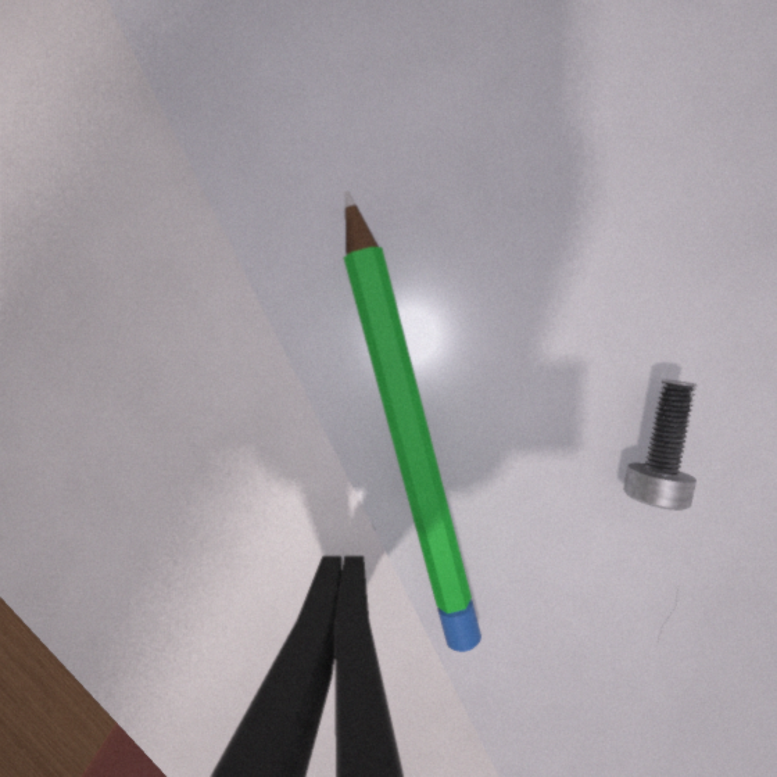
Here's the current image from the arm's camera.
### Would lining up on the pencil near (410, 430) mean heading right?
Yep.

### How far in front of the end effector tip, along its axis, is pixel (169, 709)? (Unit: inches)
0.2

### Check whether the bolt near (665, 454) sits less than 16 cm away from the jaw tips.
Yep.

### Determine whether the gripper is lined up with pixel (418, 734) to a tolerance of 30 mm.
Nope.

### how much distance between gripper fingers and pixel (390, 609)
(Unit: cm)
1.8

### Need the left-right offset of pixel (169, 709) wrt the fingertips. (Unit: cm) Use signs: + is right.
-5.0

